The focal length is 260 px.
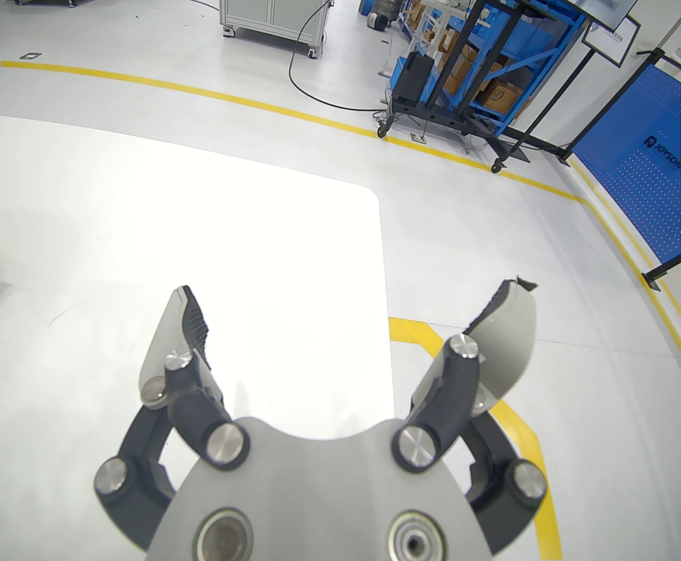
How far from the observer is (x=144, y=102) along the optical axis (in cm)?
156.7

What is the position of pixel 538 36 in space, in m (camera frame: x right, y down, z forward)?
(1.670, -1.854, 1.727)

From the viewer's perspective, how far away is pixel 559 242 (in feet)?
5.390

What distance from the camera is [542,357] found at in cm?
112.2

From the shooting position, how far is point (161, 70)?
1.830m

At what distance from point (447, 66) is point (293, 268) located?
2.189 m

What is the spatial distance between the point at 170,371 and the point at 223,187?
1.120ft

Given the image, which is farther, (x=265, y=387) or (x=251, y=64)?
(x=251, y=64)

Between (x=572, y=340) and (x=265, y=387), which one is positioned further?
(x=572, y=340)

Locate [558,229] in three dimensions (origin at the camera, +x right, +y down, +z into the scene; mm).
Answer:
(1707, -315, 1735)

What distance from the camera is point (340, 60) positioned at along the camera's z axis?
262.1 cm

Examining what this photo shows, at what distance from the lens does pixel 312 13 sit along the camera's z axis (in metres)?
2.266

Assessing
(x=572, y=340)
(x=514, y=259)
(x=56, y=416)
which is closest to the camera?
(x=56, y=416)

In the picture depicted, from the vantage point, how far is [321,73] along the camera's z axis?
7.576ft

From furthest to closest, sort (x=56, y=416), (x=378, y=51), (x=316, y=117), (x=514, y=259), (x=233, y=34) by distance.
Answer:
(x=378, y=51) > (x=233, y=34) > (x=316, y=117) > (x=514, y=259) > (x=56, y=416)

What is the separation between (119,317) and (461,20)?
8.839ft

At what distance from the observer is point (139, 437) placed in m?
0.075

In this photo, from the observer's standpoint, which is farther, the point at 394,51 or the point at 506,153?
the point at 394,51

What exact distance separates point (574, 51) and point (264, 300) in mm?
3290

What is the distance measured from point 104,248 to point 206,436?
324mm

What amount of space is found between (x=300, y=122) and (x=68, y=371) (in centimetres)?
190.4

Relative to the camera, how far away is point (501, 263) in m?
1.385

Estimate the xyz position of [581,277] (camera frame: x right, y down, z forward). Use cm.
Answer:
(163.7, 2.8, 149.8)
